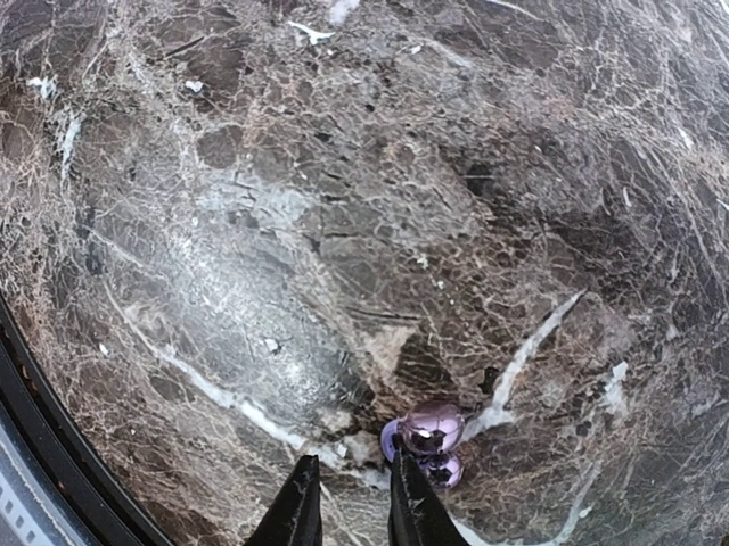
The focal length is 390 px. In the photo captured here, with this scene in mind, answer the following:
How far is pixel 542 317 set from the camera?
0.109 m

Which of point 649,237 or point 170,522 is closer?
point 649,237

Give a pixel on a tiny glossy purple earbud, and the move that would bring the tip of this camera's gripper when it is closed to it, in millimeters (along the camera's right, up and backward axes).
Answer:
(429, 438), offset (21, 7, -6)

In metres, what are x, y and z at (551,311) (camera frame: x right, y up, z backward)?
(0.061, -0.011, -0.109)

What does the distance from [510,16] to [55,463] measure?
0.881 ft

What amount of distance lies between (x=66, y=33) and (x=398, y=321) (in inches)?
8.15

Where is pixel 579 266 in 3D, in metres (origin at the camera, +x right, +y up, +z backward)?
(0.070, 0.002, -0.108)

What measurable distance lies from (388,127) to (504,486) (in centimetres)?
12.2

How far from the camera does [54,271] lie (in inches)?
5.16

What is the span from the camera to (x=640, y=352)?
0.105m

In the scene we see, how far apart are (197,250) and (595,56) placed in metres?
0.155

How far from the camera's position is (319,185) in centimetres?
11.7

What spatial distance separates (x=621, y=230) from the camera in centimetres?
10.6

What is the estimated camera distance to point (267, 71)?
4.69 inches

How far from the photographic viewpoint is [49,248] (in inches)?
5.17

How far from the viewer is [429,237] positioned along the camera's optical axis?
11.3 cm
